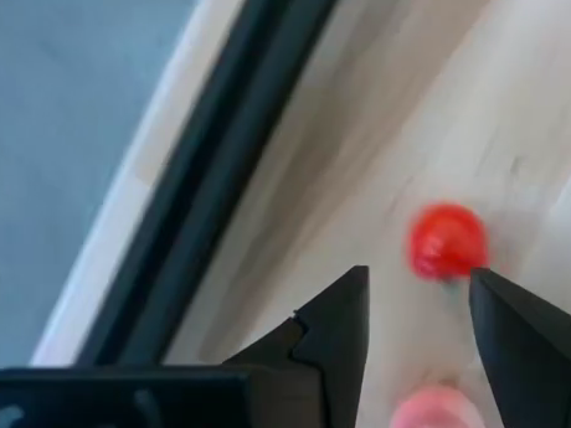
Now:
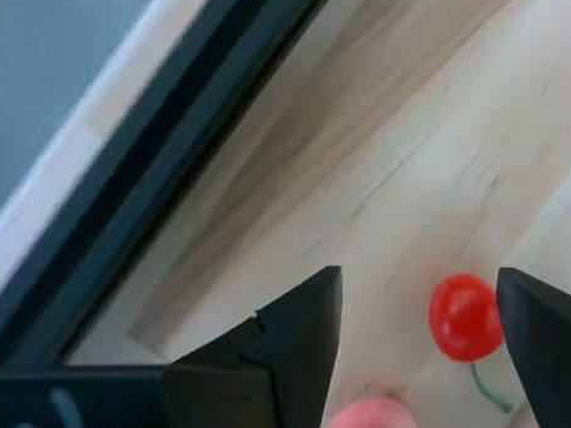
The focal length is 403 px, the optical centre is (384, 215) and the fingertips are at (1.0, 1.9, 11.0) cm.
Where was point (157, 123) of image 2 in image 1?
[197, 159]
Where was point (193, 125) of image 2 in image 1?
[228, 155]
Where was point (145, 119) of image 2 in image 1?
[187, 158]
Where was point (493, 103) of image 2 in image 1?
[502, 88]
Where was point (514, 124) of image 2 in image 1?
[526, 104]
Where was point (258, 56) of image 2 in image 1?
[277, 83]
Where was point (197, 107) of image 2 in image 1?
[230, 138]
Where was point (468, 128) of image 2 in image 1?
[481, 116]
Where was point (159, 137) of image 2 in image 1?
[201, 171]
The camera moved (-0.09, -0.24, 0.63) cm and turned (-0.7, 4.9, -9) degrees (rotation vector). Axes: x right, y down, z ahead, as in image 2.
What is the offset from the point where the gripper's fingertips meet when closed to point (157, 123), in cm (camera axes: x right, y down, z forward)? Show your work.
Match in image 1: (197, 159)
Lens distortion: small
Corrected for the turn = (197, 159) rotated by (0.7, -4.9, 9) degrees = (165, 119)
Parallax in x = 165 - 157 = 8 px, too small to triangulate
Depth ≈ 10.2 cm
Right of the camera = (x - centre x) × depth / focal length = (157 - 384) × 10.2 / 403 = -5.7 cm
Down from the camera = (y - centre y) × depth / focal length = (123 - 215) × 10.2 / 403 = -2.3 cm
Offset = (right, down, depth) - fingertips = (-5.7, -2.3, 10.2) - (1.0, 1.9, 11.0) = (-6.7, -4.2, -0.8) cm
Between the fingers? no
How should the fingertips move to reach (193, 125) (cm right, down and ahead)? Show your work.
Match in image 1: (228, 155)
Lens distortion: small
Corrected for the turn = (228, 155) rotated by (0.7, -4.9, 9) degrees = (199, 120)
Parallax in x = 199 - 193 = 6 px, too small to triangulate
Depth ≈ 10.4 cm
Right of the camera = (x - centre x) × depth / focal length = (193 - 384) × 10.4 / 403 = -4.9 cm
Down from the camera = (y - centre y) × depth / focal length = (125 - 215) × 10.4 / 403 = -2.3 cm
Offset = (right, down, depth) - fingertips = (-4.9, -2.3, 10.4) - (1.0, 1.9, 11.0) = (-5.9, -4.2, -0.6) cm
Between the fingers? no
